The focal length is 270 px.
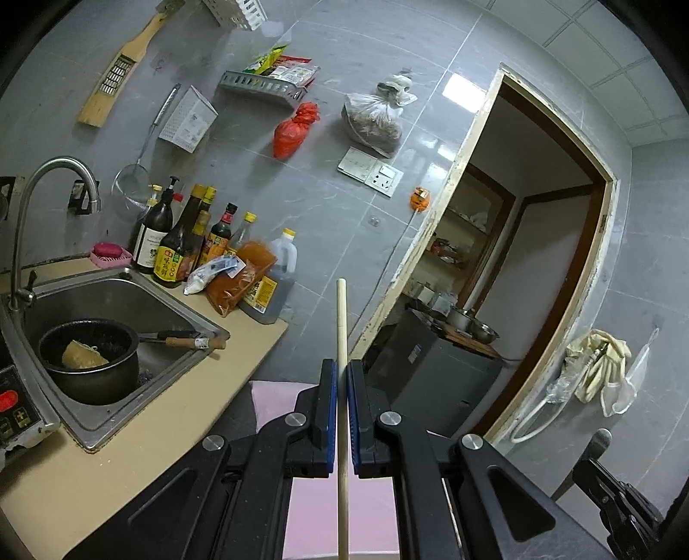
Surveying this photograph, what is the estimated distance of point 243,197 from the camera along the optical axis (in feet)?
2.369

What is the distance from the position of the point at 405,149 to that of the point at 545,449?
1.189 meters

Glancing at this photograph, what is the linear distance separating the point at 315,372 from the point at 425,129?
0.840 m

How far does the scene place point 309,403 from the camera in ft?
0.300

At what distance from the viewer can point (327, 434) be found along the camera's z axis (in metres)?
0.074

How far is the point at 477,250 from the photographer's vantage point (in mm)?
1982

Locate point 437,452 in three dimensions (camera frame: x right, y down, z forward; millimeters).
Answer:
(29, 46, 67)

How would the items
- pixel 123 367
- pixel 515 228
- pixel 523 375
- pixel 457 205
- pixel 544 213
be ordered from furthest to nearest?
pixel 457 205, pixel 515 228, pixel 544 213, pixel 523 375, pixel 123 367

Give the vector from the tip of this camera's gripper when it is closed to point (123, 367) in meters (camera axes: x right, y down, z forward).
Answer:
(-0.341, 0.071, 0.170)

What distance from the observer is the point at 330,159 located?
0.688 m

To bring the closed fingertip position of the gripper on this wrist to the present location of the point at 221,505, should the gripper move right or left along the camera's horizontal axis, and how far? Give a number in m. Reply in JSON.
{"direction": "left", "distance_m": 0.031}

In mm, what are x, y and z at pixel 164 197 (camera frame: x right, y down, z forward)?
(-457, -267, 536)

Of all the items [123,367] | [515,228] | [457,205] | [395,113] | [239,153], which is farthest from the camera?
[457,205]

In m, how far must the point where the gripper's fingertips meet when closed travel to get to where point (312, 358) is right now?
0.709

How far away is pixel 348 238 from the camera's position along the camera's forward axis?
737 mm

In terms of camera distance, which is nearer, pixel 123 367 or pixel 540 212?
pixel 123 367

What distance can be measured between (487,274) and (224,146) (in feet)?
6.432

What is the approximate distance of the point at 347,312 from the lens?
784 mm

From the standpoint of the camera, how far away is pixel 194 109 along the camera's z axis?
0.472m

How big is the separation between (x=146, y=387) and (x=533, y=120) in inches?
59.22

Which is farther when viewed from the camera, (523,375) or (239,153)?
(523,375)

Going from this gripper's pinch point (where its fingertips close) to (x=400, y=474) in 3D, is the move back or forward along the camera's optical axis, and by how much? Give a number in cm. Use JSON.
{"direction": "back", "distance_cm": 6.9}

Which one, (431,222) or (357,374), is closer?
(357,374)

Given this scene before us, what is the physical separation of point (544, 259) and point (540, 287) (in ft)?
0.654

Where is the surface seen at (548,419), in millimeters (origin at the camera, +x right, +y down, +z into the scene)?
(815, 470, 717)

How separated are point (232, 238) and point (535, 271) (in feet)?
5.324

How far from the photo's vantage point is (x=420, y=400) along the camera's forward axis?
1237 mm
